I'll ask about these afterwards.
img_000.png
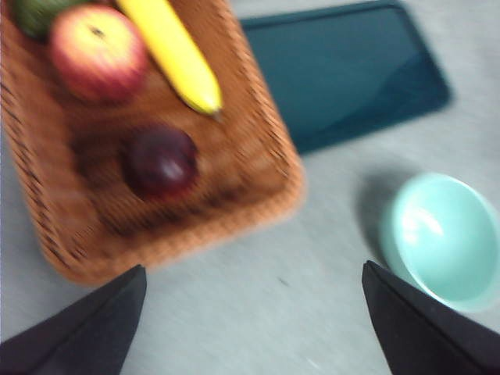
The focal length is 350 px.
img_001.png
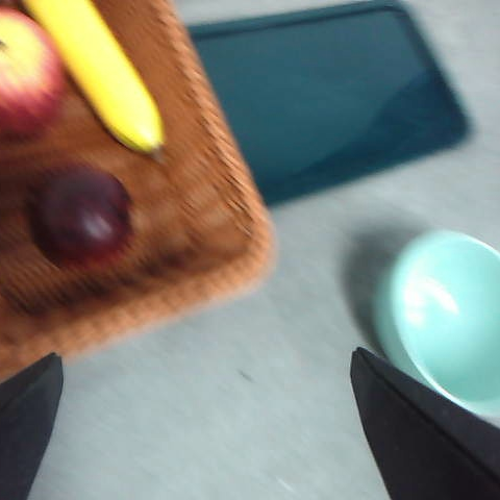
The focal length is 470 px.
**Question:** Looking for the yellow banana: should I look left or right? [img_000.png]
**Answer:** Left.

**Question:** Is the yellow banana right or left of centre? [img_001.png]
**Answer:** Left.

